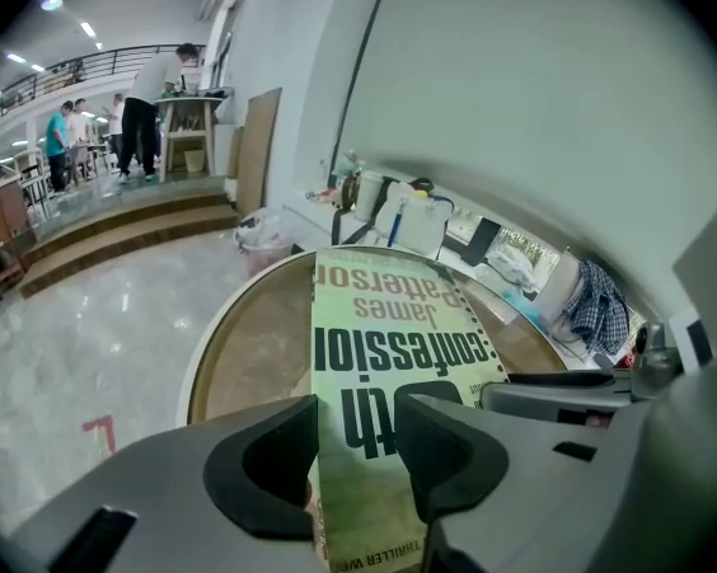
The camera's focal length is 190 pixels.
Q1. Say whether pixel (409,320) is located less than 0.1m from the camera that shot this. Write 1 for yes and 0 for no.
A1. 0

Q2. How far does pixel (355,414) lie from the point of view of this shot (m)? Leave out the unit.
A2. 0.098

Q3. How far would I have to move to get from pixel (415,287) to pixel (355,414) in a straight line (m)? Leave out the unit.
A3. 0.108

Q4. Which lies at the greater depth: pixel (186,206) or pixel (415,287)?
A4. pixel (186,206)

